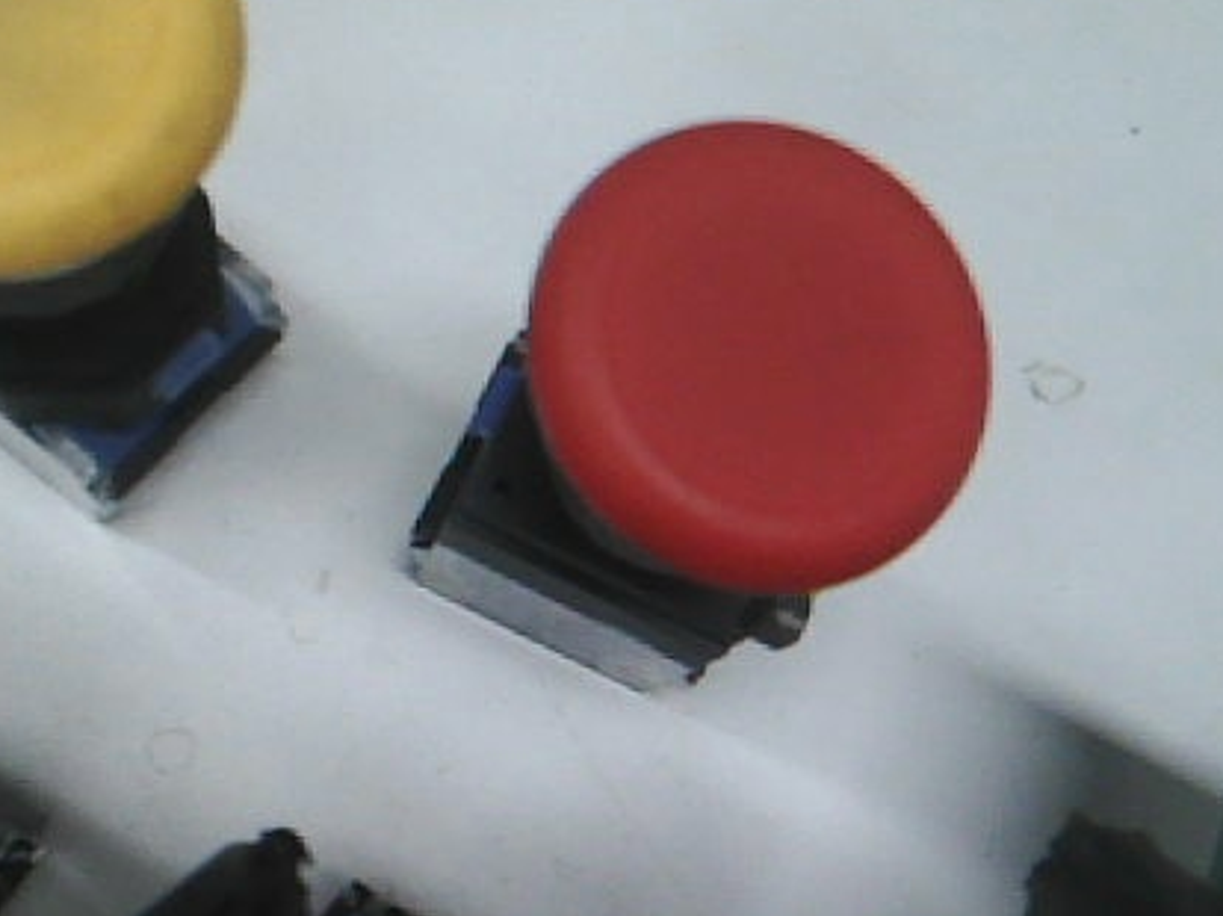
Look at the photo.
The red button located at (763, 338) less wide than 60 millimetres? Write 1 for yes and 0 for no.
1
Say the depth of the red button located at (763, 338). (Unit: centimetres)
The camera is 11.4 centimetres from the red button located at (763, 338).
